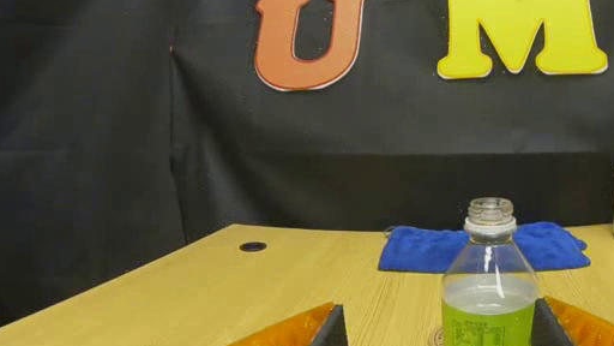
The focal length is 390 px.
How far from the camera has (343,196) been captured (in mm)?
757

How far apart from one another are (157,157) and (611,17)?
3.420 feet

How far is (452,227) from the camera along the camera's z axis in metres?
0.677

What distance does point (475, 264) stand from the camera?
17.8 cm

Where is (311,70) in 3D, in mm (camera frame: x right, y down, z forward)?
(1, -239, 768)

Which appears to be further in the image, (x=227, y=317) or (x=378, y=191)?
(x=378, y=191)

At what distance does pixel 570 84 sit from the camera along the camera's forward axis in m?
0.533

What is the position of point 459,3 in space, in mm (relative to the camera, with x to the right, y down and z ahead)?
(272, -372, 614)

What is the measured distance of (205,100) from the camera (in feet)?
2.888

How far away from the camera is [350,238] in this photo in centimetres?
69.2

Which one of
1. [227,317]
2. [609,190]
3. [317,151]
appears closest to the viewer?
[227,317]

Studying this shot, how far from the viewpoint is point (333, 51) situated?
743 mm

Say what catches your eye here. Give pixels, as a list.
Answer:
- uncapped water bottle (489,316)

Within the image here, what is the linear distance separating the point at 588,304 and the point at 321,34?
72.9 centimetres

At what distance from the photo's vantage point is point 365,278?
1.692 feet

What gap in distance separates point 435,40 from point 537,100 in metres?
0.233

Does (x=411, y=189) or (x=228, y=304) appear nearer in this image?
(x=228, y=304)

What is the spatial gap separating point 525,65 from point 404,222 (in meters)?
0.413
